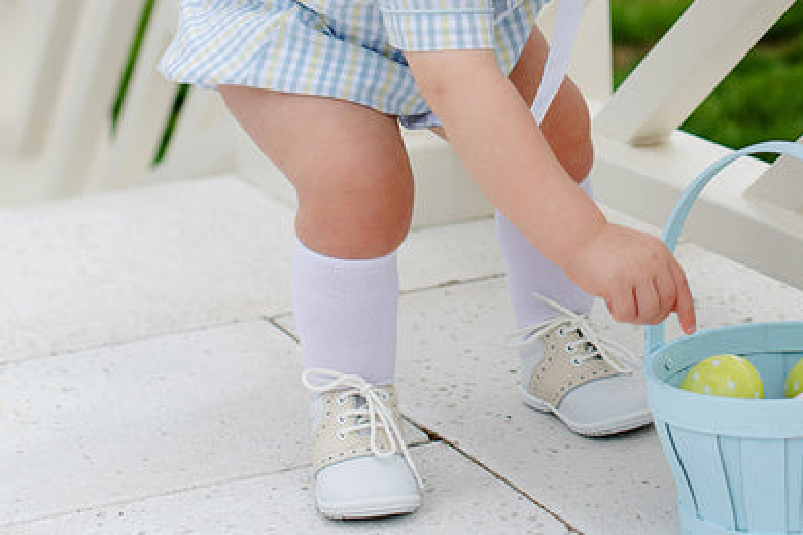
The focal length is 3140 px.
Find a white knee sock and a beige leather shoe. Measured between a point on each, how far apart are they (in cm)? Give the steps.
White knee sock: pixel (536, 278), depth ~ 226.6 cm
Beige leather shoe: pixel (361, 449), depth ~ 207.0 cm
Difference across the image ~ 14.1 cm
Depth difference = 226.6 - 207.0 = 19.6 cm
Straight-line distance = sqrt(difference across the image**2 + depth difference**2) = sqrt(14.1**2 + 19.6**2) = 24.1 cm
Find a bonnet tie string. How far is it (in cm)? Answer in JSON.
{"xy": [569, 9], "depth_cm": 212.0}
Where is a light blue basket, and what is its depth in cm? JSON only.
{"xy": [785, 441], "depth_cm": 191.6}
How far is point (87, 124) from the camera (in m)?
3.45
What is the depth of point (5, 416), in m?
2.25
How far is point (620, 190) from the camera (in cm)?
257.7
